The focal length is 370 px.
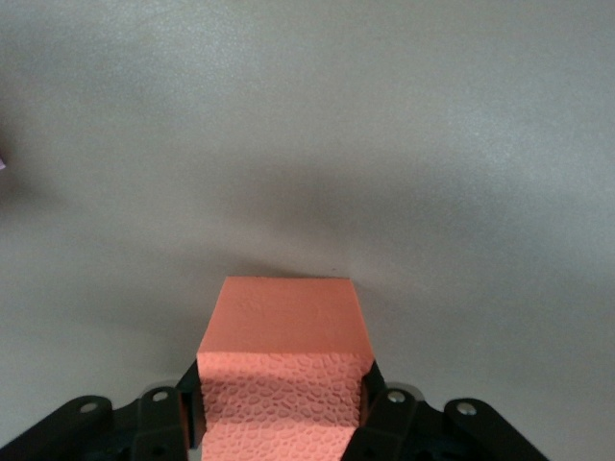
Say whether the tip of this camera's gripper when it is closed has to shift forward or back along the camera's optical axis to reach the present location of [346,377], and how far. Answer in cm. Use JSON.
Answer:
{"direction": "back", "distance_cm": 3.5}

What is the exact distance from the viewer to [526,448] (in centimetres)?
9.1

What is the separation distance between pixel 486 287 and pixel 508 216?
37 millimetres

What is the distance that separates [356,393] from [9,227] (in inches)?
6.59

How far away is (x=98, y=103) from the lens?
6.01 inches

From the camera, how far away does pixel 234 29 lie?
14.6 centimetres

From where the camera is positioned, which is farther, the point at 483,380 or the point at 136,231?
the point at 483,380

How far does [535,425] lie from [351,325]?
155 millimetres

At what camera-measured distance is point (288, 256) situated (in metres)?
0.176

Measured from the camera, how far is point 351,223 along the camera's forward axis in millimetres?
172

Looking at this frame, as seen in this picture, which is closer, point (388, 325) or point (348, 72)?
point (348, 72)

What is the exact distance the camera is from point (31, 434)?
0.095 metres

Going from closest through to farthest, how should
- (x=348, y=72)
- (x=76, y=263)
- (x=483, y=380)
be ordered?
(x=348, y=72) < (x=76, y=263) < (x=483, y=380)

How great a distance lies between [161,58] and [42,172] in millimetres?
73

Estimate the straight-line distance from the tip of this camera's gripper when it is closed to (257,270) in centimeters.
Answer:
5.0

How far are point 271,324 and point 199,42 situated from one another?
0.114 meters

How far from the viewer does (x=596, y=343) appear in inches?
7.80

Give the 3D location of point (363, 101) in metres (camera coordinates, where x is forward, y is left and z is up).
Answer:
(0.157, -0.022, 0.056)

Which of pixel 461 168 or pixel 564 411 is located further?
pixel 564 411

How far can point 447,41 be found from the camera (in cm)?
15.1

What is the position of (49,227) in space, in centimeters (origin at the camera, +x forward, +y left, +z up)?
(16.8, 11.9, 0.3)

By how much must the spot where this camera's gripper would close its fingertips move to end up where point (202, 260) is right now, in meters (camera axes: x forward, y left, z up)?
(0.011, 0.041, 0.050)

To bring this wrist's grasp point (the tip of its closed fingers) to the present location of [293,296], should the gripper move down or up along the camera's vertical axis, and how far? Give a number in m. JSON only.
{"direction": "up", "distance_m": 0.035}

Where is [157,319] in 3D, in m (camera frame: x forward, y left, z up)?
(0.184, 0.076, -0.042)

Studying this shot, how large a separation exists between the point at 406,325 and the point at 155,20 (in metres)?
0.176

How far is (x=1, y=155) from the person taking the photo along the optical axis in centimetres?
15.7

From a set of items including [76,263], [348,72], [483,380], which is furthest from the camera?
[483,380]
